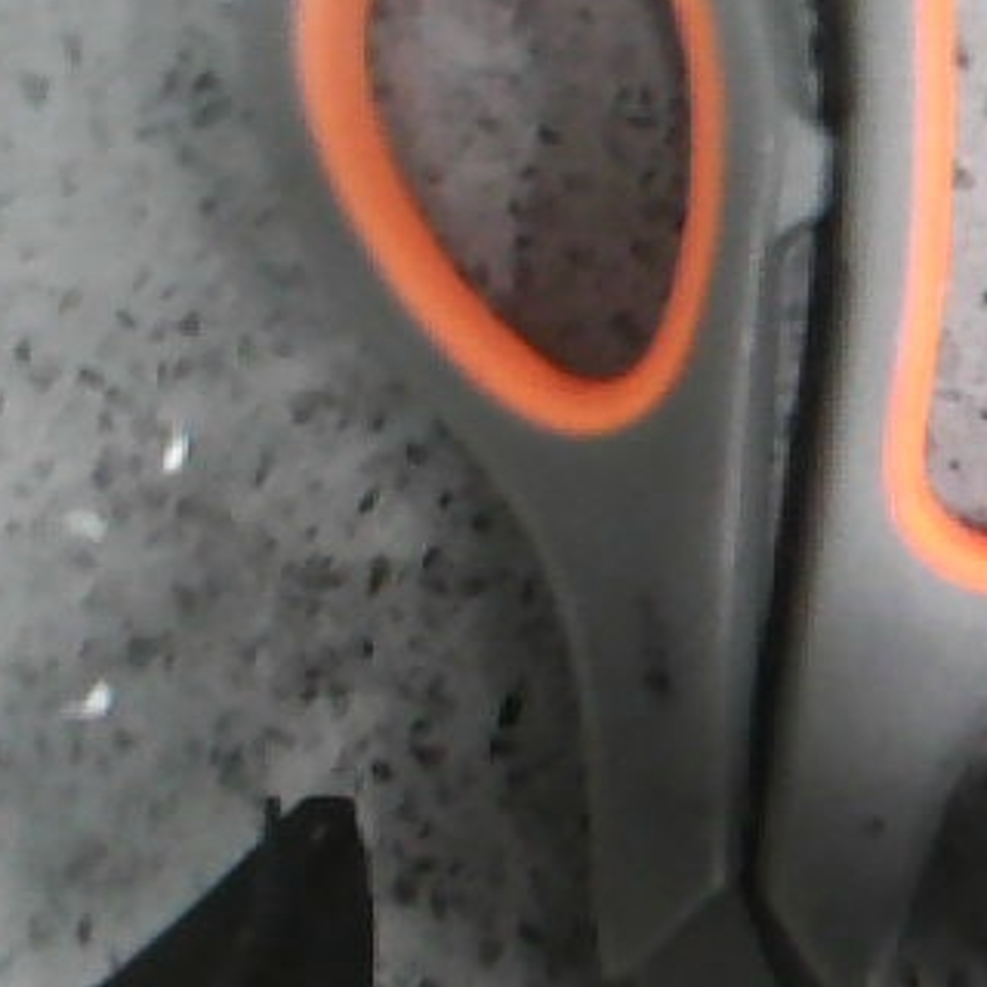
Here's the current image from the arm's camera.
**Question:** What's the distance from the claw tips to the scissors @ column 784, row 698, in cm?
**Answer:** About 2 centimeters

